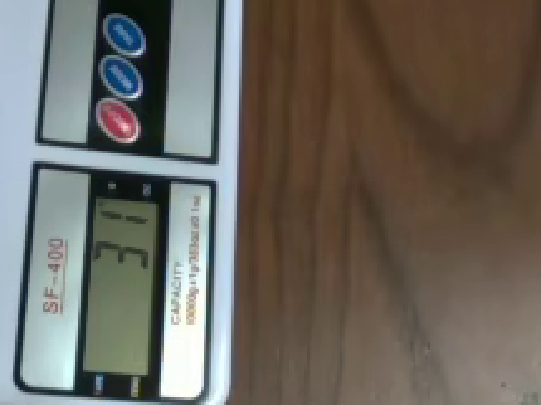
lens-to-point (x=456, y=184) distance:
28 cm
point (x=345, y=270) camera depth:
27 cm
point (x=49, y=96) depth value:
25 cm
